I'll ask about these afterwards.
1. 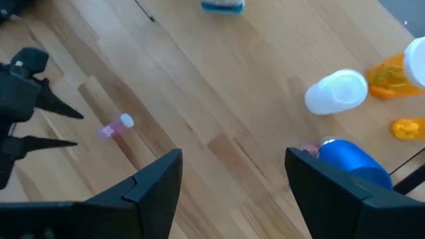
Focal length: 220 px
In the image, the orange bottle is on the right.
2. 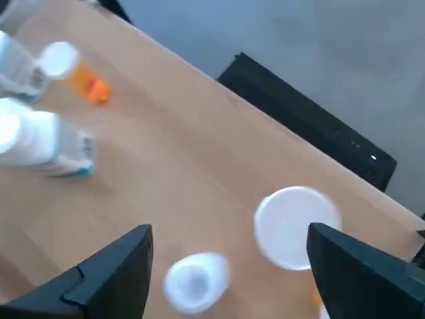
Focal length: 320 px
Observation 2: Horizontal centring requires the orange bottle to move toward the right.
